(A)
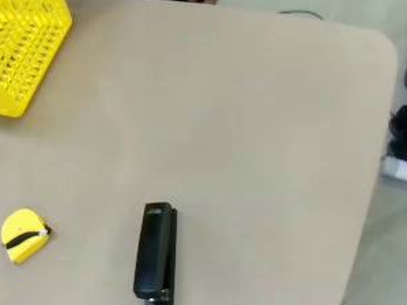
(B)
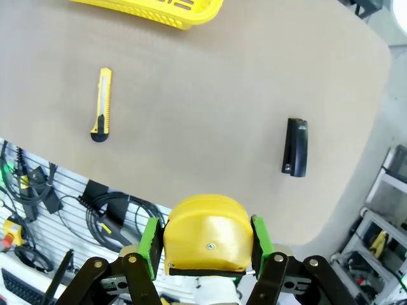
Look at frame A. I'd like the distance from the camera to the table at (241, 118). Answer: It's about 616 millimeters away.
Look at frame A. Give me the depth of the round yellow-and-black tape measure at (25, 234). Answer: 586 millimeters from the camera.
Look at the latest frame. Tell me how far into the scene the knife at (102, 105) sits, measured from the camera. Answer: Close to 406 millimeters.
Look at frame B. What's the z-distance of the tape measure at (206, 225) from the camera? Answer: 118 millimeters from the camera.
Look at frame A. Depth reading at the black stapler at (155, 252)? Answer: That's 518 millimeters.
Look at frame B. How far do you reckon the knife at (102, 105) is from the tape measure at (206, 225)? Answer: My estimate is 374 millimeters.
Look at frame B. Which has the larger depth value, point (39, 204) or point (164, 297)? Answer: Point (164, 297), I'd say.
